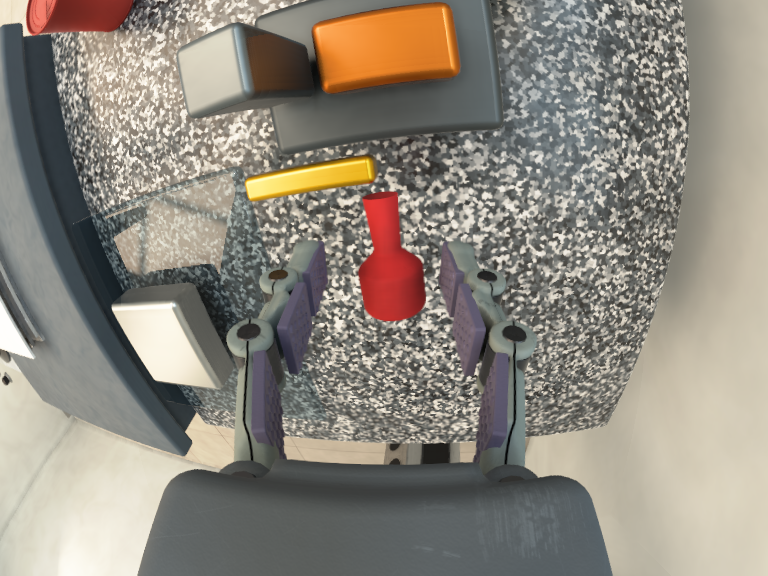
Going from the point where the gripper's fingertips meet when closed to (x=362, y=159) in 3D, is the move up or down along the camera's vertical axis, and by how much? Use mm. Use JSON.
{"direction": "up", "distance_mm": 48}

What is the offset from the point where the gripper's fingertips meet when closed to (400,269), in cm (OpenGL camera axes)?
(0.7, 0.5, -0.1)

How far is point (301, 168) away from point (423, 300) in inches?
3.13

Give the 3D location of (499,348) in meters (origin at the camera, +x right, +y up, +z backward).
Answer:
(0.033, -0.017, -0.091)

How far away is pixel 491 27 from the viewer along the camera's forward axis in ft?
0.42

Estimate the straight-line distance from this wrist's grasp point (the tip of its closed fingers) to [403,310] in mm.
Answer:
17

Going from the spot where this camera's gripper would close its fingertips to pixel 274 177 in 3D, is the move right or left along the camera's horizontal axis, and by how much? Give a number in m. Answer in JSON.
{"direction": "left", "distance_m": 0.046}

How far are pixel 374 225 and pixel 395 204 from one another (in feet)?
0.04

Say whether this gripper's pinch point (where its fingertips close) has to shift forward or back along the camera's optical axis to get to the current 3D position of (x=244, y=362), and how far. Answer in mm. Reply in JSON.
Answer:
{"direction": "back", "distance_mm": 48}

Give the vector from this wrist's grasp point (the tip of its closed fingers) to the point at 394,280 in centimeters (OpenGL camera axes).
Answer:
(0.5, 0.0, 0.0)

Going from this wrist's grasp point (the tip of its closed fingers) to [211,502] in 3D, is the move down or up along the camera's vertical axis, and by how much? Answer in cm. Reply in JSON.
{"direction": "down", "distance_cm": 3.6}

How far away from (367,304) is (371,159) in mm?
64

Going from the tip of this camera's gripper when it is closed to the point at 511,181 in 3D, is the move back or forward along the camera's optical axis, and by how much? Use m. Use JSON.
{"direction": "forward", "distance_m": 0.114}

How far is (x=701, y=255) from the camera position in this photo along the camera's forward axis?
38.0 cm

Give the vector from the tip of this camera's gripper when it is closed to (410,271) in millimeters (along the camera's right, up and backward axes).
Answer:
(12, 4, -2)

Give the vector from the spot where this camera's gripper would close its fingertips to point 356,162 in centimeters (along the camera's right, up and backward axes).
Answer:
(-1.0, 4.7, 1.3)

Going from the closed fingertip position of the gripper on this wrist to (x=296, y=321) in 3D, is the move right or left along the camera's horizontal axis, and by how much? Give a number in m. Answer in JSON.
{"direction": "left", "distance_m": 0.028}

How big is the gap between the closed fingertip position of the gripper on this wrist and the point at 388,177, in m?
0.15

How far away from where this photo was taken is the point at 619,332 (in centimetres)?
31.6

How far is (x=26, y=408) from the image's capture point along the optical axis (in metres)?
2.15
